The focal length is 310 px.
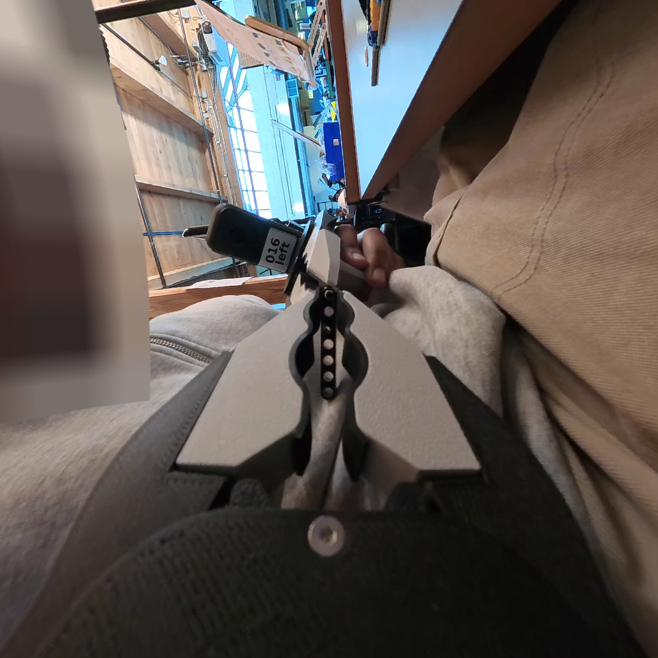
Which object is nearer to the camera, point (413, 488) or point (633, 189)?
point (413, 488)

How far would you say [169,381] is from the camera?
0.210m

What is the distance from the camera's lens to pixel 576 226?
0.108m

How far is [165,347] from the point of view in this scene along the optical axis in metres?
0.232

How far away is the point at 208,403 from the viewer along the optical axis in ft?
0.258

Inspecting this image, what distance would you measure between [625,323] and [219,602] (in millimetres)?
118

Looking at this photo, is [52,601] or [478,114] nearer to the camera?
[52,601]

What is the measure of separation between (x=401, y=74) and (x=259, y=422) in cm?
19.7

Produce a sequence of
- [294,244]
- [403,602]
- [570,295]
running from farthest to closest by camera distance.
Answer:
[294,244], [570,295], [403,602]

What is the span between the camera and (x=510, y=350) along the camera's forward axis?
127mm

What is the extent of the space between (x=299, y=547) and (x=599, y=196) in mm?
129

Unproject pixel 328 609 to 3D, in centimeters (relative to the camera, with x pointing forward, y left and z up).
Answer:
(4.4, 0.0, -3.8)

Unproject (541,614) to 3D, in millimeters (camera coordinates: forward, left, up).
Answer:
(43, -29, -39)

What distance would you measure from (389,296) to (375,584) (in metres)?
0.183

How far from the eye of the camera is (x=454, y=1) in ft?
0.298

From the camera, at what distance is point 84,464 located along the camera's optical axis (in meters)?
0.137

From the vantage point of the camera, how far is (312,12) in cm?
411.2

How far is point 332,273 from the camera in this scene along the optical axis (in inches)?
6.86

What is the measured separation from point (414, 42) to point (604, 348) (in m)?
0.149

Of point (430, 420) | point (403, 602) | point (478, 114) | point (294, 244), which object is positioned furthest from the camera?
point (294, 244)

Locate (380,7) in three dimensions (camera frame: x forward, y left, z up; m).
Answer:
(0.186, -0.031, 0.197)

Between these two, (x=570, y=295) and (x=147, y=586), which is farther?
(x=570, y=295)

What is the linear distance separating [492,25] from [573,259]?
8.1cm
